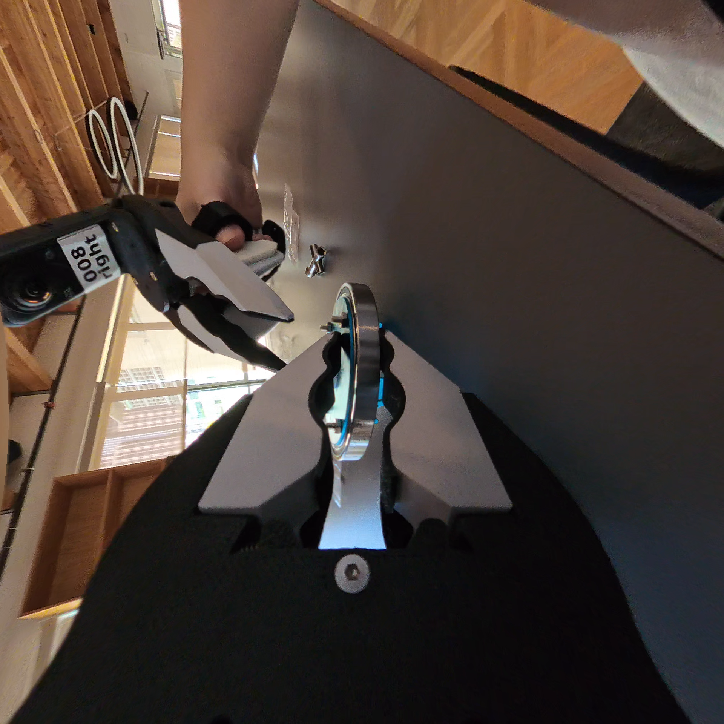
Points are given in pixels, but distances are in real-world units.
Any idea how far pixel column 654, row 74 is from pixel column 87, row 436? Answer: They're about 167.7 in apart.
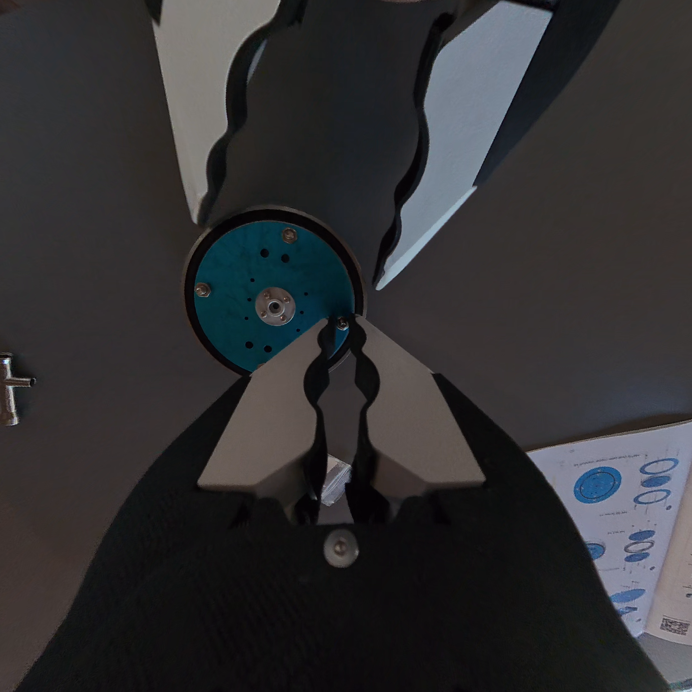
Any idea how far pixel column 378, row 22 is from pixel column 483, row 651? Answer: They're about 8.5 in apart.
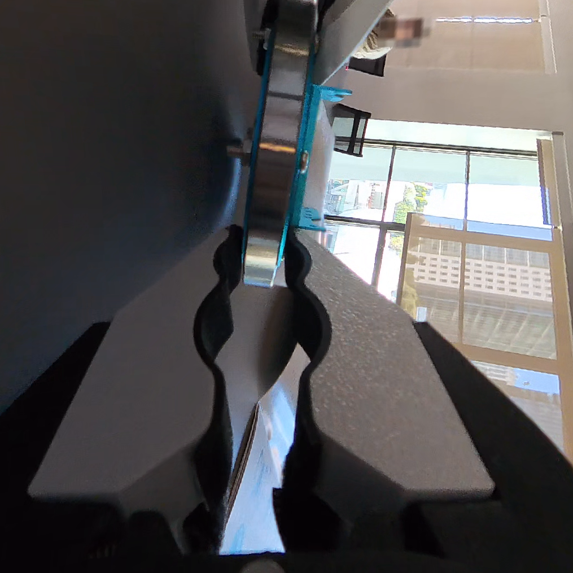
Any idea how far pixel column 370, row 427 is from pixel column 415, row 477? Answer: They're about 0.4 in apart.
